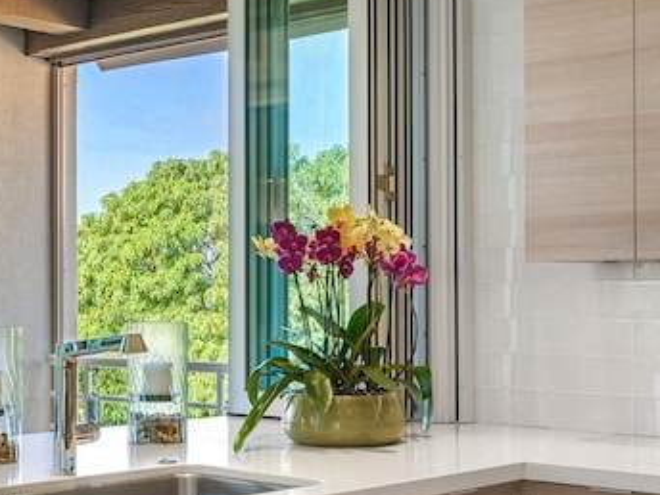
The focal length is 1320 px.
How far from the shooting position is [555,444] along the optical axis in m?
3.04

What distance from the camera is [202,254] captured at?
7915 mm

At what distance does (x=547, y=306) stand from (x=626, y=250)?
18.9 inches

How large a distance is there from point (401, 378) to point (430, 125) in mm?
701

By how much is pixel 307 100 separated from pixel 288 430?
108cm

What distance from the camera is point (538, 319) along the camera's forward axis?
345 cm

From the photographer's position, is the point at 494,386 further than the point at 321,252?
Yes

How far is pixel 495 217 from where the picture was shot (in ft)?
11.6

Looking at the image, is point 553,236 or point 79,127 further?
point 79,127

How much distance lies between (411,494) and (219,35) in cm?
376

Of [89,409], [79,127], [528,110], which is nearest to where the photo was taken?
[89,409]

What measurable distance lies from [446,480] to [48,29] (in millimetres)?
4201

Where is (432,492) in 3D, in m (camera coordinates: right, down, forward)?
(0.19, 0.46, 2.49)

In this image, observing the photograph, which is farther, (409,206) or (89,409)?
(409,206)

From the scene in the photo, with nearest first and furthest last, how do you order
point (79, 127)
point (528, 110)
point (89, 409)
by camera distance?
point (89, 409) → point (528, 110) → point (79, 127)

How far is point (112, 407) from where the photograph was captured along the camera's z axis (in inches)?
301

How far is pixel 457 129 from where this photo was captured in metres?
3.58

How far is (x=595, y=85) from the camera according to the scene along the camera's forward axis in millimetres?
3043

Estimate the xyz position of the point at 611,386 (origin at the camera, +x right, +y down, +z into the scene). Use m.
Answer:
(0.70, 0.35, 3.29)

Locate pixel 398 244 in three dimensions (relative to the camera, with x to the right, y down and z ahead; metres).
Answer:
(0.15, -0.01, 2.99)

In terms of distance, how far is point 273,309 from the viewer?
3.66 m

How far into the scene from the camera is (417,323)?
3573 millimetres

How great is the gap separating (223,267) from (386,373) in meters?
4.70
